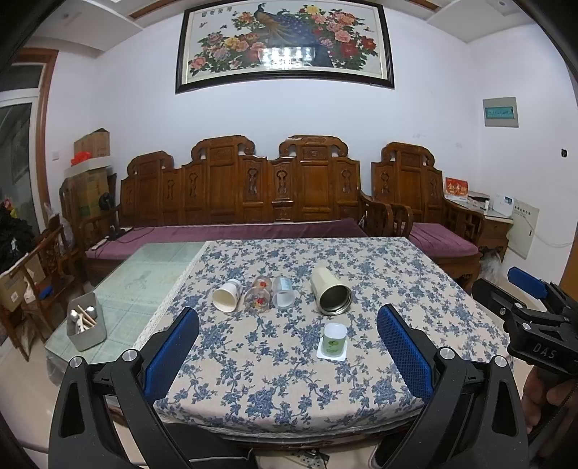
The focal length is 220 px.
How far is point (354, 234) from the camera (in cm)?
138.5
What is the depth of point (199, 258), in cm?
85.7
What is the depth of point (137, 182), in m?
1.60
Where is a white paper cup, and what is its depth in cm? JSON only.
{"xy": [225, 297], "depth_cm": 55.6}
